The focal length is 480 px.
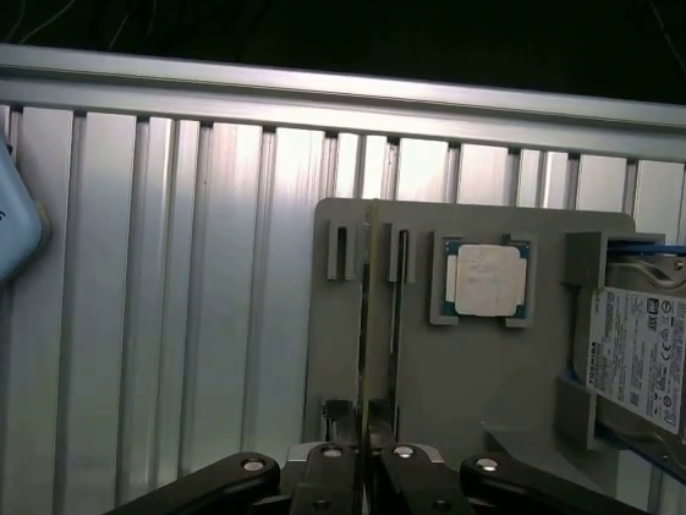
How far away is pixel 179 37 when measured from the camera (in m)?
1.122

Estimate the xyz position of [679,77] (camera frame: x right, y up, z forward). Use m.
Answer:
(0.830, 0.444, 1.204)

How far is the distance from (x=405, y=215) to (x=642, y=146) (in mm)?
167

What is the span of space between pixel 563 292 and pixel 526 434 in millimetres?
93

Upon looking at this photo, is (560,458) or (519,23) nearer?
(560,458)

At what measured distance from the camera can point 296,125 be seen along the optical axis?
30.9 cm

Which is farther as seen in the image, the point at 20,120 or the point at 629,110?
the point at 629,110

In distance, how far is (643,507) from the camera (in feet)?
1.082

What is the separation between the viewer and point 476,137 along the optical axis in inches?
12.40

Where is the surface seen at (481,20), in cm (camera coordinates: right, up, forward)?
(32.8, 56.4, 115.2)

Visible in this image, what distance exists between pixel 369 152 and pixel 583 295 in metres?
0.159

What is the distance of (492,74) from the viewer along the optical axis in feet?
3.789

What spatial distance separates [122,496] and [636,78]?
1373 mm

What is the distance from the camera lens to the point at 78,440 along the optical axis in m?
0.300

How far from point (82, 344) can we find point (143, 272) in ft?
0.198

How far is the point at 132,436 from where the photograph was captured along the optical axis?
11.91 inches

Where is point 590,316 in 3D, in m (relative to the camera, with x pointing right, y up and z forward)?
(0.148, -0.035, 0.290)

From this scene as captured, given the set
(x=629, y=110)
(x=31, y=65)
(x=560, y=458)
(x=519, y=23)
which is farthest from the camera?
(x=519, y=23)

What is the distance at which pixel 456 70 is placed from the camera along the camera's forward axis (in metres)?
1.146

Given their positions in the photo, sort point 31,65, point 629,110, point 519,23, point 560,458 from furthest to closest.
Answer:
point 519,23 → point 629,110 → point 31,65 → point 560,458

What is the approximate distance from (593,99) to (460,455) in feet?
0.813

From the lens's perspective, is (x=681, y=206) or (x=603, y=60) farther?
(x=603, y=60)

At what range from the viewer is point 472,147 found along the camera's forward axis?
314mm
